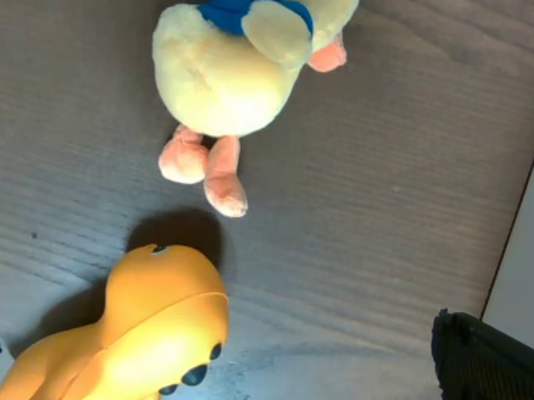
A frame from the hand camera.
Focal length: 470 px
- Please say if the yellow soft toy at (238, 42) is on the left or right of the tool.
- Right.
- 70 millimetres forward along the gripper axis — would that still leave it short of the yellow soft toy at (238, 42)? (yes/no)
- Yes.
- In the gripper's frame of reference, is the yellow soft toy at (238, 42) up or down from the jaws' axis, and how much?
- Up by 33 millimetres.
